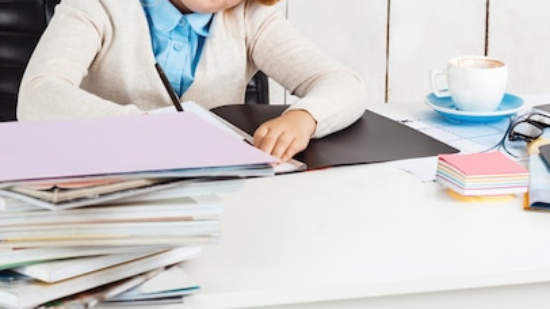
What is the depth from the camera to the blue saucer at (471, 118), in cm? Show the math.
Edge pixels: (428, 104), (523, 104)
True span across the line of sight: about 13.3 cm
Apparent span = 523 - 428 = 95 px
Focal length: about 1890 px
Distance = focal length * true span / apparent span = 1890 * 13.3 / 95 = 264.6 cm
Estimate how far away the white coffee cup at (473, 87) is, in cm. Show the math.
Edge pixels: (430, 83), (507, 83)
True span across the line of sight: about 10.6 cm
Apparent span = 507 - 430 = 77 px
Distance = focal length * true span / apparent span = 1890 * 10.6 / 77 = 260.2 cm
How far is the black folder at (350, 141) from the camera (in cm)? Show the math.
Edge pixels: (211, 110), (458, 151)
True span across the line of sight: about 32.9 cm
Apparent span = sqrt((458 - 211)^2 + (151 - 110)^2) = 250 px
Distance = focal length * true span / apparent span = 1890 * 32.9 / 250 = 248.7 cm
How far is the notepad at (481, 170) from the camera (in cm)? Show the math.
Edge pixels: (435, 173), (528, 173)
True span across the line of sight: about 11.1 cm
Apparent span = 528 - 435 = 93 px
Distance = focal length * true span / apparent span = 1890 * 11.1 / 93 = 225.6 cm
